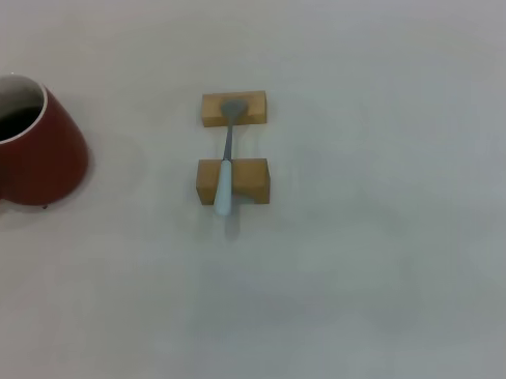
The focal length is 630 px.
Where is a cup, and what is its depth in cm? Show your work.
Location: (29, 150)
Opposite edges: (31, 79), (31, 205)
Size in the image = 205 - 79 = 126 px
True size: about 10.9 cm
Depth = focal length * true size / size in the image = 630 * 10.9 / 126 = 54.5 cm
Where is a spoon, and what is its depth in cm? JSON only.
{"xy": [225, 156], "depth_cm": 57.8}
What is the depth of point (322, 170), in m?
0.581
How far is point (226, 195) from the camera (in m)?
0.530
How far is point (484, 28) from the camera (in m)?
0.665
